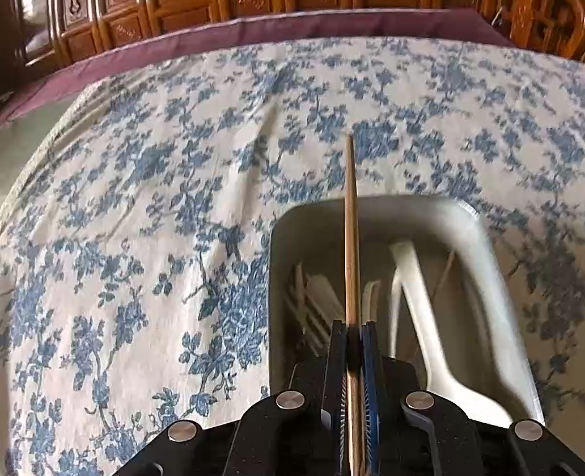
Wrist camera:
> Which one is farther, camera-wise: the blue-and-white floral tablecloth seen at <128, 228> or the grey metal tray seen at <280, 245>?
The blue-and-white floral tablecloth.
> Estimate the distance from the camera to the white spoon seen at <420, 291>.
Approximately 18.2cm.
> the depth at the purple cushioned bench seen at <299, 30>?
Approximately 83.0cm.
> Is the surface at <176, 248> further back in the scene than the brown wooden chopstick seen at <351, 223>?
Yep.
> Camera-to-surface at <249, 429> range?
Approximately 7.1cm.
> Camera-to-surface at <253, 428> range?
Approximately 7.1cm.
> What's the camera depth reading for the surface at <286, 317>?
Approximately 20.3cm.
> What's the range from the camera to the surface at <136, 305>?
Approximately 24.3cm.
